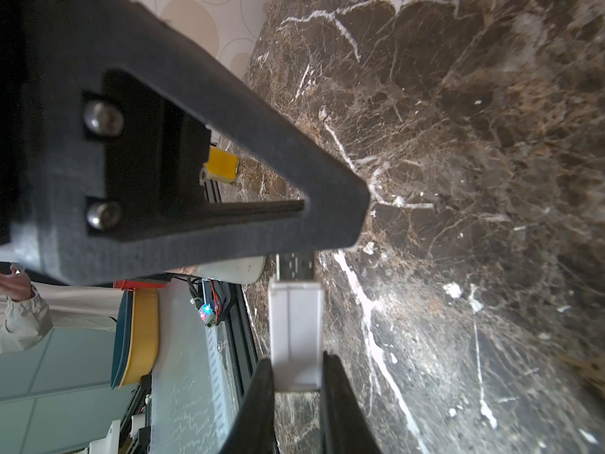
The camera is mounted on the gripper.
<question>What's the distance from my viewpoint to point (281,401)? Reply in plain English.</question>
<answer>Point (281,401) has a depth from the camera of 0.251 m.</answer>
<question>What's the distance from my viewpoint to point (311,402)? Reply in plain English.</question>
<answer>Point (311,402) has a depth from the camera of 0.219 m.</answer>
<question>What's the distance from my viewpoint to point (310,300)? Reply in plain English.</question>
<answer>Point (310,300) has a depth from the camera of 0.081 m.</answer>
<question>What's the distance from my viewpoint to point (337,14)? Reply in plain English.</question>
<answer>Point (337,14) has a depth from the camera of 0.277 m.</answer>
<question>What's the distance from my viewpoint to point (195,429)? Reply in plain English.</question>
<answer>Point (195,429) has a depth from the camera of 0.390 m.</answer>
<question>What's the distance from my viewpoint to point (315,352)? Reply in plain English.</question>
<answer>Point (315,352) has a depth from the camera of 0.086 m.</answer>
